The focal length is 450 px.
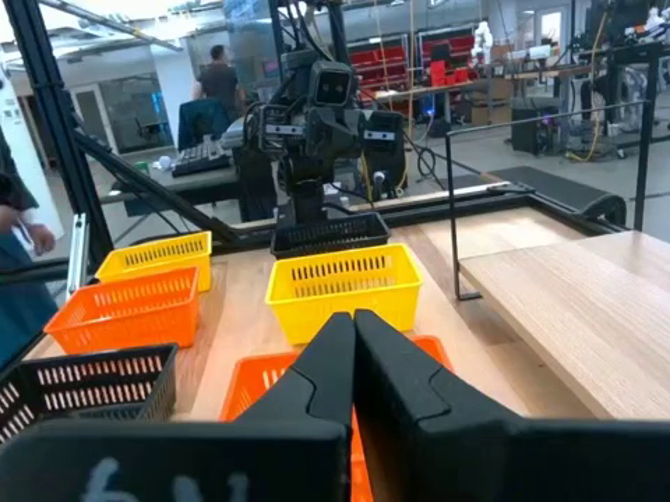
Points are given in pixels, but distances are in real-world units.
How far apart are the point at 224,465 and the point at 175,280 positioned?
1.841 feet

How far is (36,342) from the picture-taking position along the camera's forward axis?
21.51 inches

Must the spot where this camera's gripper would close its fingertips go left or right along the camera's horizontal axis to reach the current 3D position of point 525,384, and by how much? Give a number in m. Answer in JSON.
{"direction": "right", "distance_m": 0.144}

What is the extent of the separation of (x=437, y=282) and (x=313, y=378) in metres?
0.49

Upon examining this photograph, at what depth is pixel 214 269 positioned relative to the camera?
2.294 ft

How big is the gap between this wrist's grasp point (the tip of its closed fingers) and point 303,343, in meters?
0.36

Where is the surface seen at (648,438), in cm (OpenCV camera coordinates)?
(2.4, 1.4, 3.6)

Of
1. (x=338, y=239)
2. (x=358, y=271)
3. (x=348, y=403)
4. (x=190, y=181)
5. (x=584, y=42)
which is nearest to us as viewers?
(x=348, y=403)

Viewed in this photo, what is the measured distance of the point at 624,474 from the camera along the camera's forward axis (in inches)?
1.43

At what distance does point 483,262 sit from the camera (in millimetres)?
476

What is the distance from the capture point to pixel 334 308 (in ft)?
1.44

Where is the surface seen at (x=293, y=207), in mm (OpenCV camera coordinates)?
(-70, -73, 749)

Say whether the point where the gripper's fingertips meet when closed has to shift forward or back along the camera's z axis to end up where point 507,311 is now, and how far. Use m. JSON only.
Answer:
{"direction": "forward", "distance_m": 0.277}

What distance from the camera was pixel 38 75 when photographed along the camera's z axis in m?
0.65

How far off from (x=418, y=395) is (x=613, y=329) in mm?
339

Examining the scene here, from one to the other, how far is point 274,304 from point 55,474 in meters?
0.41

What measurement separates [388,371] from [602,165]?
16.361ft

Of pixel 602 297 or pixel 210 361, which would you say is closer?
pixel 602 297

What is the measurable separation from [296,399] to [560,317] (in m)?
0.36

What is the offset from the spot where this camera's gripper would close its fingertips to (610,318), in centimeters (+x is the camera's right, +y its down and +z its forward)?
(20.7, 3.3, 24.6)

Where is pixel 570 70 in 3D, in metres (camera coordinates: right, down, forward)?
(2.365, -1.826, 4.672)

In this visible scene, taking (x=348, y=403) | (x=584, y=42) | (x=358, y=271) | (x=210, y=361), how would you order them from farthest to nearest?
(x=584, y=42) → (x=358, y=271) → (x=210, y=361) → (x=348, y=403)

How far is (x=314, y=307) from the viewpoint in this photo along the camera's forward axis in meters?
0.44

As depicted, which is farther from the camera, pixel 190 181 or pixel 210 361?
pixel 190 181

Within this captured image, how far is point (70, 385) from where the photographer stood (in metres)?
0.39

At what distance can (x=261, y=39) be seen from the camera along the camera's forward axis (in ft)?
3.58

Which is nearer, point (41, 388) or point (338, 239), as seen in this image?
point (41, 388)
